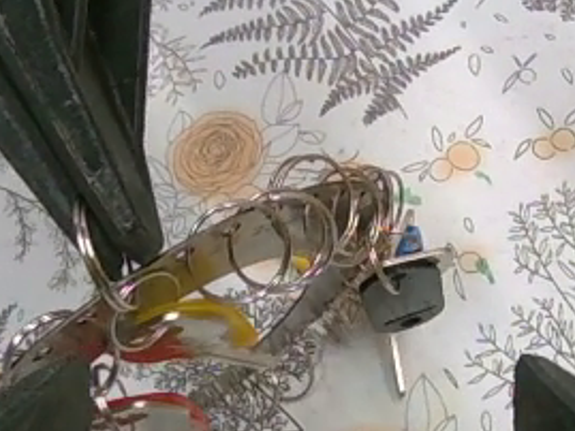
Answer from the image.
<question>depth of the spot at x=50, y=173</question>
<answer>15.1 centimetres.</answer>
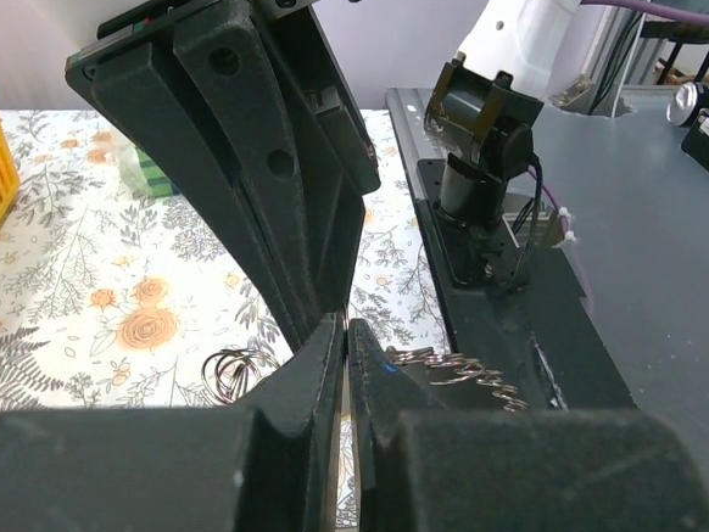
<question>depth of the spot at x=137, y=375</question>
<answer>34.1 centimetres.</answer>
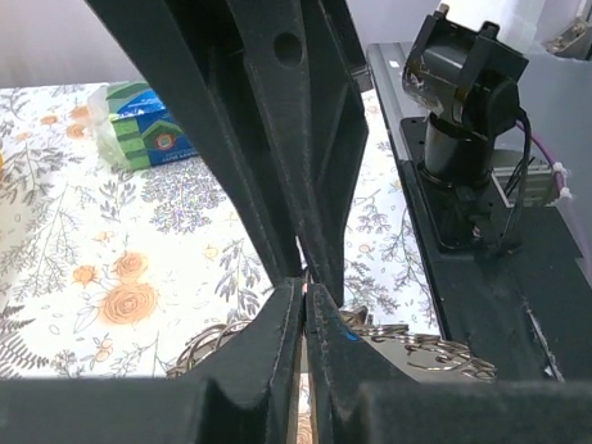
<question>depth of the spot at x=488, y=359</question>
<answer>34.2 centimetres.</answer>
